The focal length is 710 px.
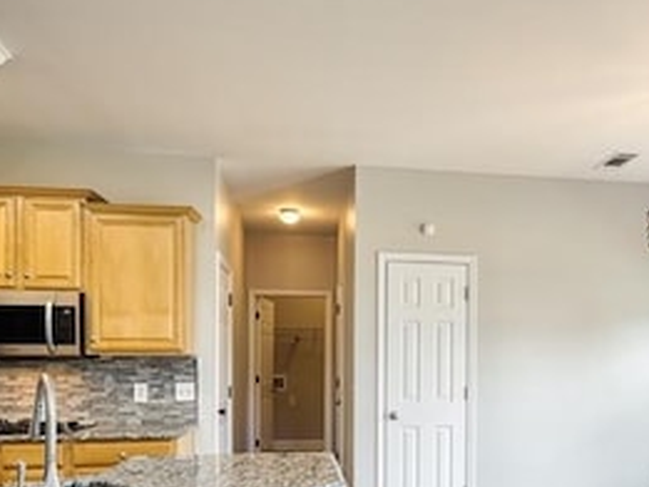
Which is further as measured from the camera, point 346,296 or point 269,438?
point 269,438

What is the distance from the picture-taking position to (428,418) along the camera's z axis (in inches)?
190

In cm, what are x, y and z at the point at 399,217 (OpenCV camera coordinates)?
(55, -16, 504)

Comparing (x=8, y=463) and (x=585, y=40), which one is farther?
(x=8, y=463)

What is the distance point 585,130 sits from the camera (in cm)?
406

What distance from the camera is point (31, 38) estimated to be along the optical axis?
3285 mm

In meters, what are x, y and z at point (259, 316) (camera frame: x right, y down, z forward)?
(-0.72, 0.90, 8.45)

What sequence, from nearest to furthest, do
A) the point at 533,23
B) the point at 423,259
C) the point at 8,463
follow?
the point at 533,23 → the point at 8,463 → the point at 423,259

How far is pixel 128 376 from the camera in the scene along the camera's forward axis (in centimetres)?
467

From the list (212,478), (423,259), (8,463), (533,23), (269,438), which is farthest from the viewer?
(269,438)

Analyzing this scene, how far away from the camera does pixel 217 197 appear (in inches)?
196

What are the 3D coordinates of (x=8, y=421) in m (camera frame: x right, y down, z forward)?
(-1.90, 1.11, 4.51)

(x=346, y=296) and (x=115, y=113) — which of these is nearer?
(x=115, y=113)

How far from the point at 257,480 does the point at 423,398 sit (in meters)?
2.72

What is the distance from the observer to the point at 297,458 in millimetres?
2762

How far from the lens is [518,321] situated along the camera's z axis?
4983 mm

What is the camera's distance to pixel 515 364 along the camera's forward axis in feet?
16.2

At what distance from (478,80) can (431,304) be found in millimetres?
1919

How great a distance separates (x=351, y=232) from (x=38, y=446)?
2.51 m

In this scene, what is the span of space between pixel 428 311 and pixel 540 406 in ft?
3.56

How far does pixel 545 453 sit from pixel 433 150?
2.30m

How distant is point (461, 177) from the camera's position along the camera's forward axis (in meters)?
5.12

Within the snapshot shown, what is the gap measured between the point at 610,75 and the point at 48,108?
9.43 feet
